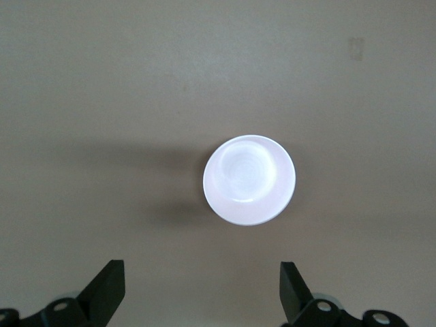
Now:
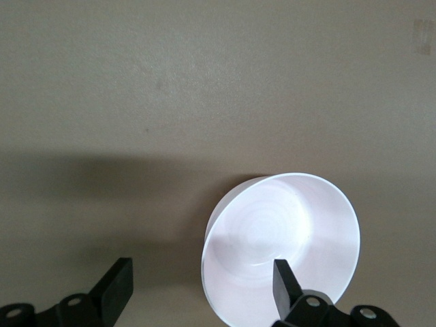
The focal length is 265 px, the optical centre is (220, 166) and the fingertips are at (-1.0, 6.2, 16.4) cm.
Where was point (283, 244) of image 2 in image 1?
[258, 180]
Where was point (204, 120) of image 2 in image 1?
[209, 107]
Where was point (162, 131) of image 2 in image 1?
[187, 113]
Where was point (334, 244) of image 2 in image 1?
[284, 181]
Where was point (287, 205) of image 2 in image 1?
[260, 157]
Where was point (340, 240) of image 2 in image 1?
[287, 179]
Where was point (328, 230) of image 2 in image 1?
[282, 173]
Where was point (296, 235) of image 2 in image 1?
[266, 175]
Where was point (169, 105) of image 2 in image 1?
[190, 98]
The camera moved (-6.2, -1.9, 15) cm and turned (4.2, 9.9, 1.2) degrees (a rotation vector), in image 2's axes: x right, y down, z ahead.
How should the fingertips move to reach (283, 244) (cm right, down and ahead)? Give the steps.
Match in image 1: (258, 180)
Lens distortion: small
Without the rotation = (258, 180) rotated by (-4.2, -9.9, -1.2) degrees = (213, 199)
Parallax in x = 213 - 283 = -70 px
Pixels from centre = 213 - 220 = -7 px
Depth = (focal length * move right - pixels from centre * move ahead) / parallax = (265 * (-6.2) - (-7) * 15) / (-70) = (-1643 - (-105)) / (-70) = -1538 / (-70) = 22.0 cm
Right of the camera = (x - centre x) * depth / focal length = (283 - 220) * 22.0 / 265 = 5.2 cm
Down from the camera = (y - centre y) * depth / focal length = (244 - 166) * 22.0 / 265 = 6.5 cm
From the fingertips = (right, down, depth) - fingertips = (5.2, 6.5, 22.0) - (-1.0, 6.2, 16.4) = (6.2, 0.3, 5.6) cm
Would the fingertips close on that exact spot? no
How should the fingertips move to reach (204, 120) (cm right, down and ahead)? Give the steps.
Match in image 1: (209, 107)
Lens distortion: small
Without the rotation = (209, 107) rotated by (-4.2, -9.9, -1.2) degrees = (162, 127)
Parallax in x = 162 - 204 = -42 px
Pixels from centre = 162 - 220 = -58 px
Depth = (focal length * move right - pixels from centre * move ahead) / parallax = (265 * (-6.2) - (-58) * 15) / (-42) = (-1643 - (-870)) / (-42) = -773 / (-42) = 18.4 cm
Right of the camera = (x - centre x) * depth / focal length = (204 - 220) * 18.4 / 265 = -1.1 cm
Down from the camera = (y - centre y) * depth / focal length = (120 - 166) * 18.4 / 265 = -3.2 cm
From the fingertips = (right, down, depth) - fingertips = (-1.1, -3.2, 18.4) - (-1.0, 6.2, 16.4) = (-0.1, -9.4, 2.0) cm
Would the fingertips close on that exact spot? no
